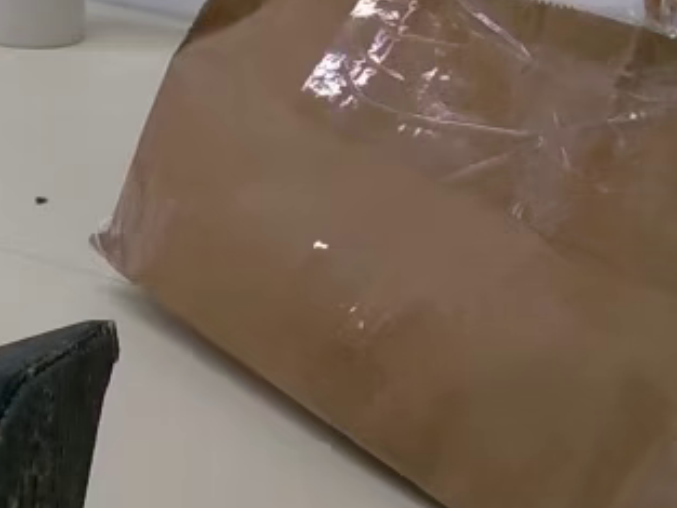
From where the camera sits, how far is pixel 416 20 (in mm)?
250

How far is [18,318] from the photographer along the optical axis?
279 mm

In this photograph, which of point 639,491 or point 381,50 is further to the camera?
point 381,50

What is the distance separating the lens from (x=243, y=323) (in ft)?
0.83

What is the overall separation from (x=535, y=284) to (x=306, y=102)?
0.302ft

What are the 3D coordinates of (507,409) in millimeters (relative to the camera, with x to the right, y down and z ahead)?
(42, 39, 213)

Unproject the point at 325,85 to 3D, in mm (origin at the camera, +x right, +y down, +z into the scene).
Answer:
(-4, -51, 260)

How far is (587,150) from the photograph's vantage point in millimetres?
216

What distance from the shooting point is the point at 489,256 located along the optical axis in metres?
0.22

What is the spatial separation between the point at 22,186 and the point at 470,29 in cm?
21.9

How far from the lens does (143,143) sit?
28.6 centimetres

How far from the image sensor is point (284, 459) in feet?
0.77

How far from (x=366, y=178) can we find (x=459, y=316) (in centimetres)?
5.0

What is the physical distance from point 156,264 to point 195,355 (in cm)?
3.2

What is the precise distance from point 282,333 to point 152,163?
78mm

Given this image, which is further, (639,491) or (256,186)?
(256,186)

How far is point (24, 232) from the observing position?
0.33 metres

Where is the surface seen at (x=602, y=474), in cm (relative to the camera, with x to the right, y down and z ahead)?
(6.2, 5.2, 19.9)

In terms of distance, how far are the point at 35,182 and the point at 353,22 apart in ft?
0.60

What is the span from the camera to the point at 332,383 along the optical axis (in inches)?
9.36
